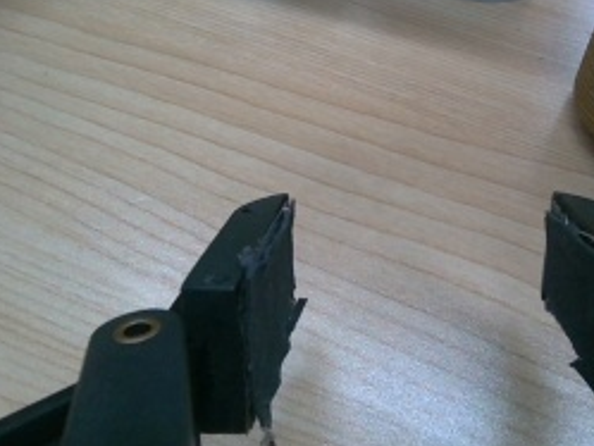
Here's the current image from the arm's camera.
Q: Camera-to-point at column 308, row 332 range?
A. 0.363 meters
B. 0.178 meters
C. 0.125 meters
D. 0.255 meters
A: C
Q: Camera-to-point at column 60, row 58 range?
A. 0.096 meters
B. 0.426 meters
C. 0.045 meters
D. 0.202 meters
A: D
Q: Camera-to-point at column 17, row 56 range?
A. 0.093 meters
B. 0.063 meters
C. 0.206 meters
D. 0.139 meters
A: C
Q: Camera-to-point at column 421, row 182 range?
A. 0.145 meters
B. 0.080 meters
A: A
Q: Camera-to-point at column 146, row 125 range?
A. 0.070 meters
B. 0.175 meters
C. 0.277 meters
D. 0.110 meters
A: B
